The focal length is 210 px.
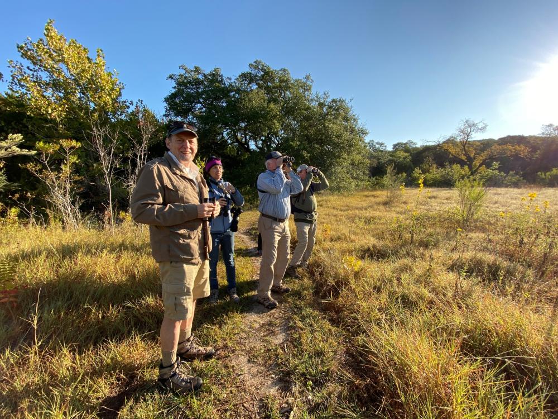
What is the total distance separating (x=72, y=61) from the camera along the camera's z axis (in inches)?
255

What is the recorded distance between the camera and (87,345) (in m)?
1.94

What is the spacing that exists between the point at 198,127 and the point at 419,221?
481 inches

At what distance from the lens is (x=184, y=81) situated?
13188 mm

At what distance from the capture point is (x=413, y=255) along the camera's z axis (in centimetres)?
397

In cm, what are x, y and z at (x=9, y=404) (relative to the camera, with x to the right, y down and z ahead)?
(-179, 129, 138)

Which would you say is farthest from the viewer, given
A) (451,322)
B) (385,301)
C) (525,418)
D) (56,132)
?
(56,132)

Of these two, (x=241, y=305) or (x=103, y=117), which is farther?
(x=103, y=117)

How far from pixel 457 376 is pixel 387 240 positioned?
383 cm

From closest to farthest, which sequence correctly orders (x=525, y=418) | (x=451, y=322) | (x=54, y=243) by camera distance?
(x=525, y=418)
(x=451, y=322)
(x=54, y=243)

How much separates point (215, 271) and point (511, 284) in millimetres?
4109

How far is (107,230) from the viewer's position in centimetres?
468

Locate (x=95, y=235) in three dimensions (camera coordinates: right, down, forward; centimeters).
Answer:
(-367, 52, 417)

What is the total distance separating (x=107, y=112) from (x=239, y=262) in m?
8.65

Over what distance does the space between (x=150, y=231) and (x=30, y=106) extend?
907 cm

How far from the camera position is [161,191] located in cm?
152

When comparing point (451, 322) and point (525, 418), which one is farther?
point (451, 322)

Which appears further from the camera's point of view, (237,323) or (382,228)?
(382,228)

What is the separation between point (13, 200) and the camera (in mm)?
6523

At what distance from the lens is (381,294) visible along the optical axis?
2.69m

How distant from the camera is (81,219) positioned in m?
5.70

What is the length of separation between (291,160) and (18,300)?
354cm

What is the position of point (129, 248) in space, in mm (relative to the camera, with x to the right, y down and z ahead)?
(-2693, 710, 3752)
